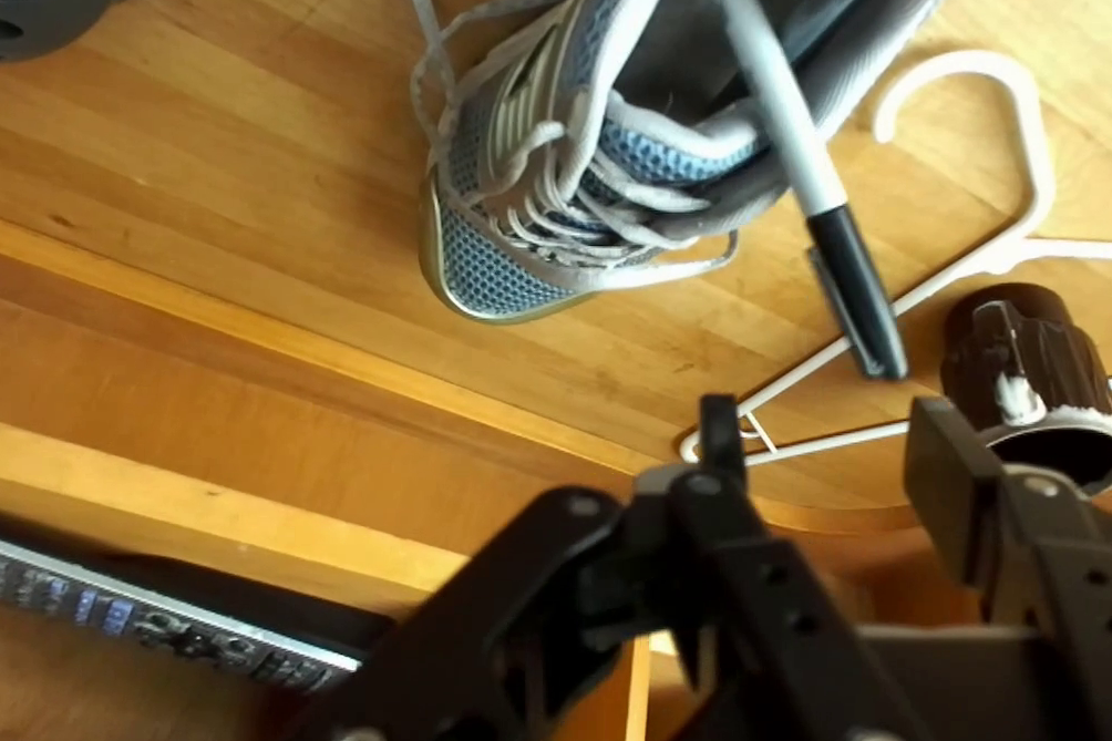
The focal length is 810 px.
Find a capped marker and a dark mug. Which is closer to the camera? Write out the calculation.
Capped marker: pixel (782, 104), depth: about 21.1 cm
Dark mug: pixel (1067, 369), depth: about 34.6 cm
Comparison: 21.1 < 34.6
Answer: capped marker
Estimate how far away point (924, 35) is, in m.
0.295
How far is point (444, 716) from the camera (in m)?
0.081
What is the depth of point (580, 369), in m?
0.462
